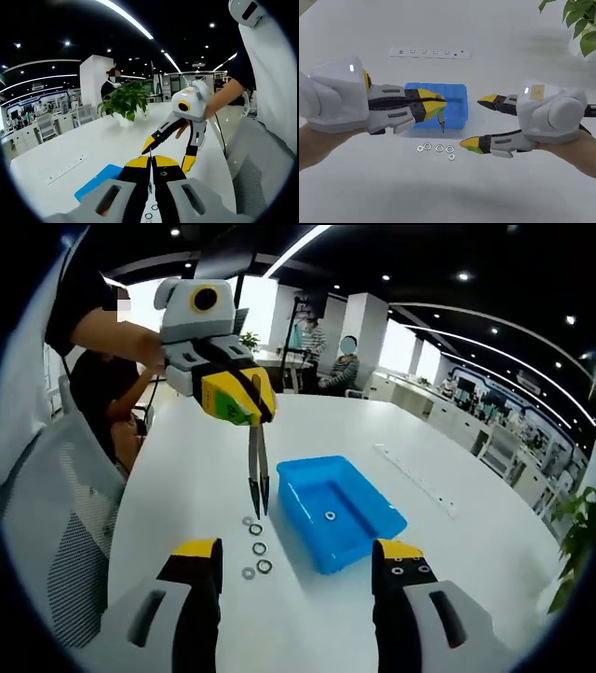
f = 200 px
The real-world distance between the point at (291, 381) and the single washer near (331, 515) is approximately 91.3 in.
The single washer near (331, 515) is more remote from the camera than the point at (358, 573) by 3.0 in.
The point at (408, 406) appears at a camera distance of 114.2 in.
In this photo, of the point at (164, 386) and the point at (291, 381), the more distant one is the point at (164, 386).
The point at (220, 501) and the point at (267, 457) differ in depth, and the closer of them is the point at (220, 501).
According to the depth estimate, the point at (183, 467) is 12.1 in from the camera.
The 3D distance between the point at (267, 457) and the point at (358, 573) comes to 10.5 in.
